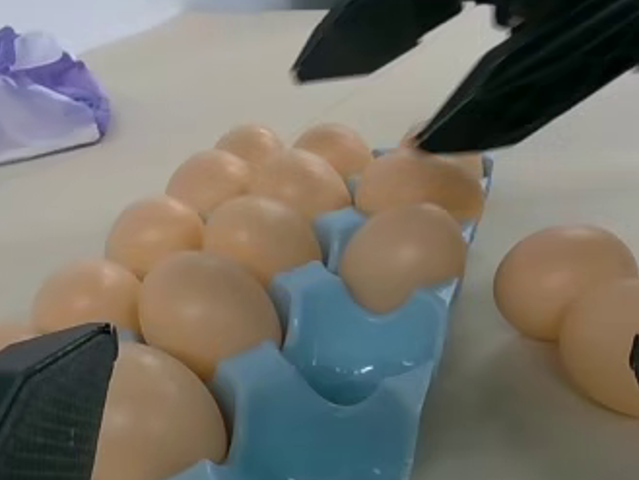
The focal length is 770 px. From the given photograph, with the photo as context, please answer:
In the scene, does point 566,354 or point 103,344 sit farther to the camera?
point 566,354

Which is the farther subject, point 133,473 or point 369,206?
point 369,206

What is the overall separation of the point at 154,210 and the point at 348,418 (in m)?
0.12

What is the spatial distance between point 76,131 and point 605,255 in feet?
1.31

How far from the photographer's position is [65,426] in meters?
0.08

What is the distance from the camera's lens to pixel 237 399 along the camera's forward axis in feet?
0.65

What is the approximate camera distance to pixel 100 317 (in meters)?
0.23

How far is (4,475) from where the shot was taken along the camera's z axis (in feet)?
0.22

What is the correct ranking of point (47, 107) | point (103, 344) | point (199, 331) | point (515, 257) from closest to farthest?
point (103, 344)
point (199, 331)
point (515, 257)
point (47, 107)

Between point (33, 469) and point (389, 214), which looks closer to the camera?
point (33, 469)

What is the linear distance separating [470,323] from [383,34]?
0.11m

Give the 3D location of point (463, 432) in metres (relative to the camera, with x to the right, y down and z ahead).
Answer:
(0.042, 0.057, 0.223)

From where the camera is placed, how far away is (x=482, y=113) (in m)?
0.23

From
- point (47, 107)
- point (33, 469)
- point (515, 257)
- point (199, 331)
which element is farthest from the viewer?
point (47, 107)

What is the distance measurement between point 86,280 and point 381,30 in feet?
0.43

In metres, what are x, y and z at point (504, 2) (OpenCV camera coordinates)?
(0.061, -0.079, 0.261)

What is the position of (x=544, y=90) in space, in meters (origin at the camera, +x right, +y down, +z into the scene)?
(0.064, -0.042, 0.222)

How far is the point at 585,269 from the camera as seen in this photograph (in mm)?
245

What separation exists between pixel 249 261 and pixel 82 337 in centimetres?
15.9

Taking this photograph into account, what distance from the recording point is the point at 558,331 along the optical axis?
0.25 m

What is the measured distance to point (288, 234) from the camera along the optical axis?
0.26m

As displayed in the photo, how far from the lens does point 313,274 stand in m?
0.25

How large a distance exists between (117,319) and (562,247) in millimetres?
144
